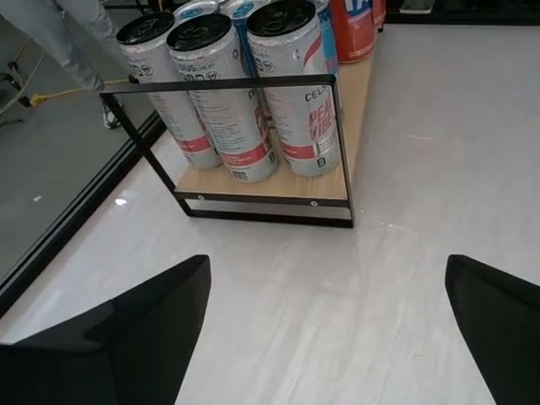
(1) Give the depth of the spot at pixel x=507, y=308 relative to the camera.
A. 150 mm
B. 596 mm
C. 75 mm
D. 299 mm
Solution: C
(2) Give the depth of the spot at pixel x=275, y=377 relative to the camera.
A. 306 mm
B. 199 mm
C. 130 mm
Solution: A
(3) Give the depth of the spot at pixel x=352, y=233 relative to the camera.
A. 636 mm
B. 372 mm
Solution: B
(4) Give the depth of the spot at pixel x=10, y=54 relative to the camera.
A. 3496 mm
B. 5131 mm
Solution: A
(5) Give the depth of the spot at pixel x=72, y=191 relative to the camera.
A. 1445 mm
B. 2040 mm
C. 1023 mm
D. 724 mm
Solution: B
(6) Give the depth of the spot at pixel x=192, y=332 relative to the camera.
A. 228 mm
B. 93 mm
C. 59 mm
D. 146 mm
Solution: B
